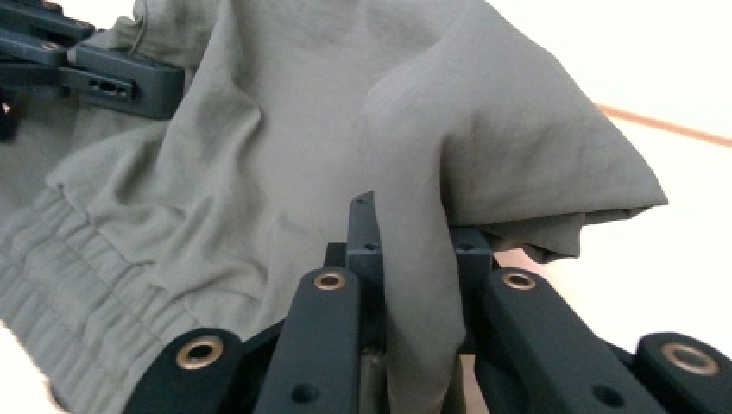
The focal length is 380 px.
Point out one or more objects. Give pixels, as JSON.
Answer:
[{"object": "elastic ribbed waistband", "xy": [59, 259]}]

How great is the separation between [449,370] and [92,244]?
0.167 meters

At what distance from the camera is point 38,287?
0.526ft

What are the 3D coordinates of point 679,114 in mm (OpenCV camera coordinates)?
(149, -44, 177)

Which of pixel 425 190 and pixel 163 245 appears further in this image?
pixel 163 245

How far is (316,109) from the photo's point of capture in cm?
16.3

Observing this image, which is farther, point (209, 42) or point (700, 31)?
point (700, 31)

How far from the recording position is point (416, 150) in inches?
3.11

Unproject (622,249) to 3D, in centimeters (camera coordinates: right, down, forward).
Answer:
(10.7, 1.8, 15.5)

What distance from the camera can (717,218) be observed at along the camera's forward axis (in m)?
0.155

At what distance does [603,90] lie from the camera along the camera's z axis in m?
0.183

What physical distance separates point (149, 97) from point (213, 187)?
0.158ft

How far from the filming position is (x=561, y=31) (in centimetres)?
23.2

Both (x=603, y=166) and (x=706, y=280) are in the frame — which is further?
(x=706, y=280)

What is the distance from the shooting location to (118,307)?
6.11 inches

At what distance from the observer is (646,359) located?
0.186ft

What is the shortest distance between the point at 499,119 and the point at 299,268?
3.30 inches

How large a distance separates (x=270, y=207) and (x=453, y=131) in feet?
0.337
